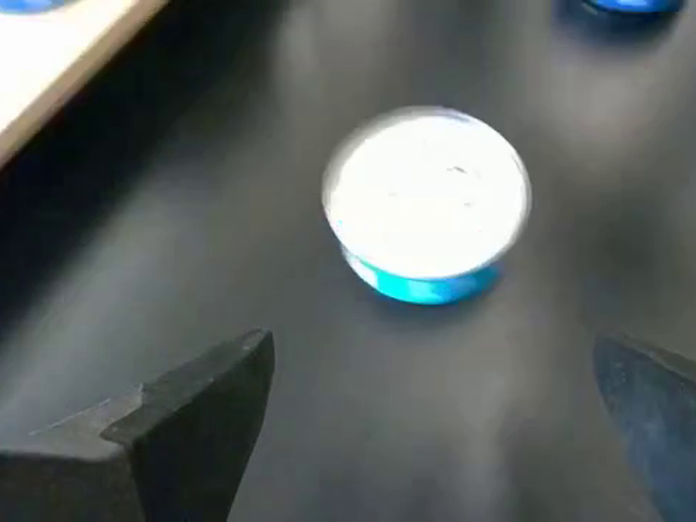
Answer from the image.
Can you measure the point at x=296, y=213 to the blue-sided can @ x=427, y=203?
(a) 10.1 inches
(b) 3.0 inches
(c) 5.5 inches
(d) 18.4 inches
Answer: b
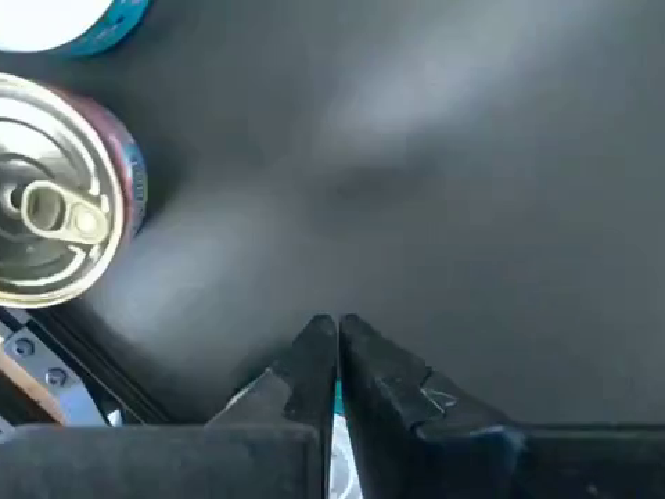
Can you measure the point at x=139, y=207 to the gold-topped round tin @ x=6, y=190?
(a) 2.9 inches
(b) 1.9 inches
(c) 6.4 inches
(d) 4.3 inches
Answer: b
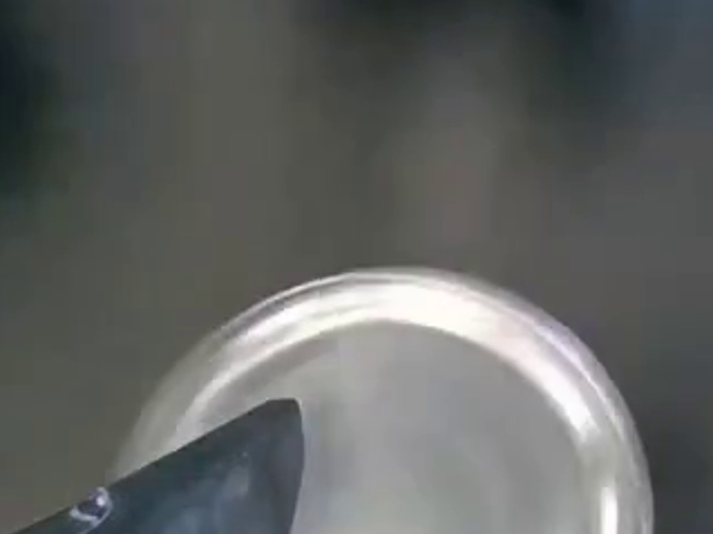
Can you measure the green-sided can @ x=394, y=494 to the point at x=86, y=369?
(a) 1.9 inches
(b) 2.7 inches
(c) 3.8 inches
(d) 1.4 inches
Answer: b
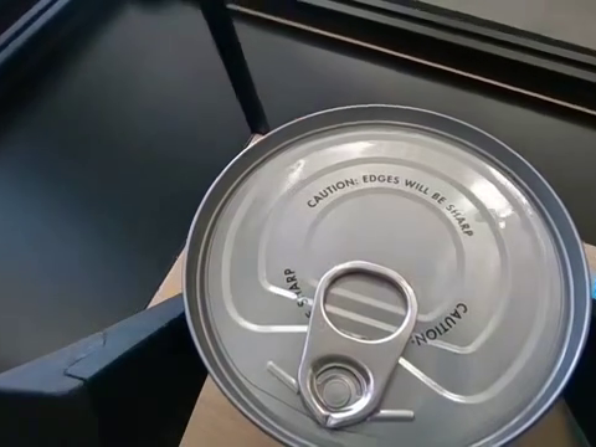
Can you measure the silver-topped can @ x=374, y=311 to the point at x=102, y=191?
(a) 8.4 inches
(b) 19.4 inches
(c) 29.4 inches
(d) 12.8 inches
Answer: a
